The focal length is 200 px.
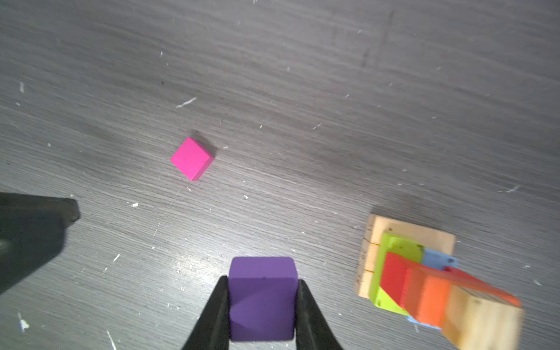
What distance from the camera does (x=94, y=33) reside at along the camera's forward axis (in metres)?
0.213

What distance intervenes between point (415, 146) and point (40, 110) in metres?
0.404

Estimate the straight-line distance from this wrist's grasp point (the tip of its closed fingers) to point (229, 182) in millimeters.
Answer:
126

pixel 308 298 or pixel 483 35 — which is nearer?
pixel 308 298

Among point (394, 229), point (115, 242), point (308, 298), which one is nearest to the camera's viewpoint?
point (308, 298)

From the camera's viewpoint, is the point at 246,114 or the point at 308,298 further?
the point at 246,114

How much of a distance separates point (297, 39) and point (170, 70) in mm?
137

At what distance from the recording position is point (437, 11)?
7.60 inches

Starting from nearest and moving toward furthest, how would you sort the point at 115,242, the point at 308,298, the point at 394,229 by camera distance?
1. the point at 308,298
2. the point at 394,229
3. the point at 115,242

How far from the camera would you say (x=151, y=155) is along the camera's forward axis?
0.211 m

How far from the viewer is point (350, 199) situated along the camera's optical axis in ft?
0.653

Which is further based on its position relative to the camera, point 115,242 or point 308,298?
point 115,242

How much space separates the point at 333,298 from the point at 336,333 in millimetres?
34

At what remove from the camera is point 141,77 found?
0.691 feet

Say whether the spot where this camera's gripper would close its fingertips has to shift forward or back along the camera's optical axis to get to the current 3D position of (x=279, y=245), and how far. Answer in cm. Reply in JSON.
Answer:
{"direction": "forward", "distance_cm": 10.9}

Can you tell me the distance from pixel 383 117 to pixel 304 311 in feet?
0.627

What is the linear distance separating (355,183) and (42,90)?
0.355 meters

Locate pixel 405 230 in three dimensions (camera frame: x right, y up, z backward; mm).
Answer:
(126, -48, -182)

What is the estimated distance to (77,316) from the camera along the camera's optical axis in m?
0.217

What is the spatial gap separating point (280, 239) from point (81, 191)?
0.224 m

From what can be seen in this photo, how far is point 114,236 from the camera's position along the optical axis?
0.701 feet

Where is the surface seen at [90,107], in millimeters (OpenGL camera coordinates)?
(-196, 70, -214)

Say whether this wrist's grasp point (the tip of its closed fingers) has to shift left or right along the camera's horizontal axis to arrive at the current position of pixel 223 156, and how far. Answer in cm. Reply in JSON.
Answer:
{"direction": "left", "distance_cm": 4.8}

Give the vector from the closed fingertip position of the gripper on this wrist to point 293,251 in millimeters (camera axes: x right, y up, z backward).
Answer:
(26, -23, -108)

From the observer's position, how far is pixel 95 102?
0.702ft

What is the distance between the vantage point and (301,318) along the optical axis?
0.228ft

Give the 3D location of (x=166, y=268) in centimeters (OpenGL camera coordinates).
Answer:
(-11.0, -9.3, -21.0)
